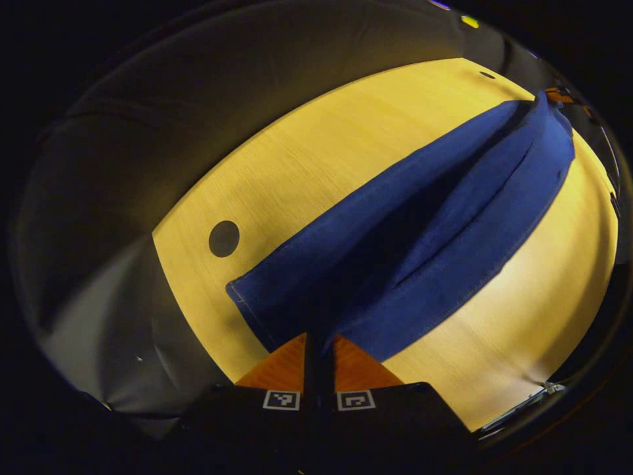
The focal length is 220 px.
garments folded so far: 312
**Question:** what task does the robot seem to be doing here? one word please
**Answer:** folding

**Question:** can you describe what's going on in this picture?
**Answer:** a wide fisheye view looks down at a light wood-grain tabletop with a long piece of dark blue fabric, maybe a pair of pants, lying across it. two orange gripper fingertips with black and white square markers point in from the bottom, and another bit of orange shows at the far end of the cloth. the area around the table is dark, with black material on the left.

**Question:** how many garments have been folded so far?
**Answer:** 312 garments have been folded so far.

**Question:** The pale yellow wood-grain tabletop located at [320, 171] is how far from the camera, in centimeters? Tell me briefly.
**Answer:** Approximately 29.1 centimetres.

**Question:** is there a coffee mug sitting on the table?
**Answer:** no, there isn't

